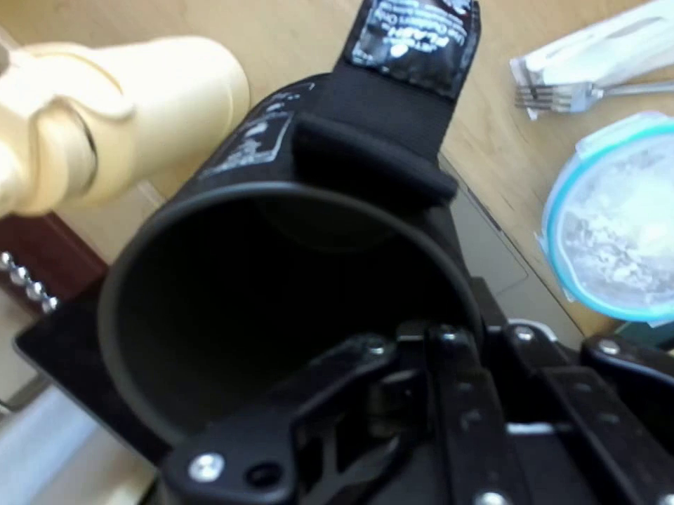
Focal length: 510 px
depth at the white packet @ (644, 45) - 38.6 cm
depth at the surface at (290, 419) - 9.6 cm
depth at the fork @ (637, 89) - 40.3 cm
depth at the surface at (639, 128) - 35.4 cm
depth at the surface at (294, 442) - 9.3 cm
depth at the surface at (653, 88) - 40.1 cm
